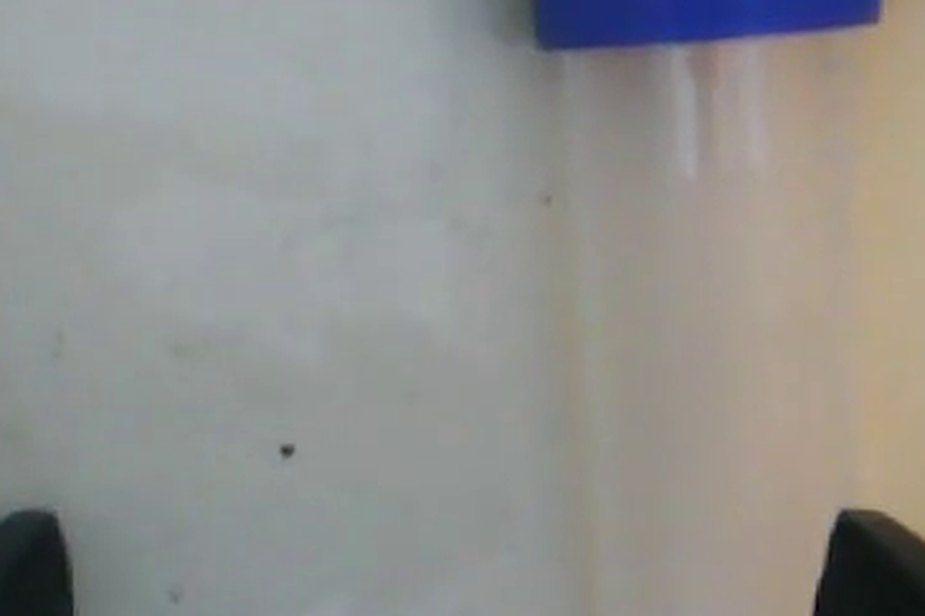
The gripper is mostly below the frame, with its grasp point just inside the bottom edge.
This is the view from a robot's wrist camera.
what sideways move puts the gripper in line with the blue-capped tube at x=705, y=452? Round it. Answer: Right by 3 centimeters.
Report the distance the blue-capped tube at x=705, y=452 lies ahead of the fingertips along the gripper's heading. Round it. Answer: 3 centimeters.
